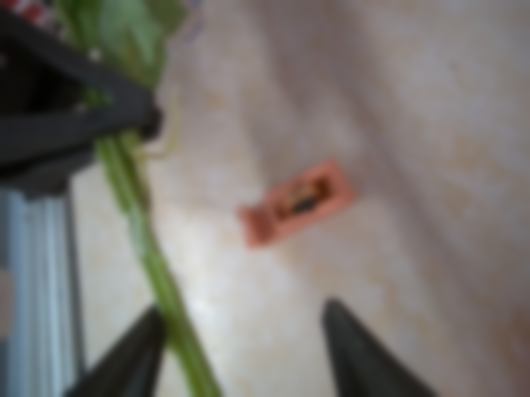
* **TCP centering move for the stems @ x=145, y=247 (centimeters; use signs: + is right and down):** -4, -3
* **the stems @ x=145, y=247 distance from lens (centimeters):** 9
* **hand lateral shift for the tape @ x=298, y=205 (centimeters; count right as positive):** 5
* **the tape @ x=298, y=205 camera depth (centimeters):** 22
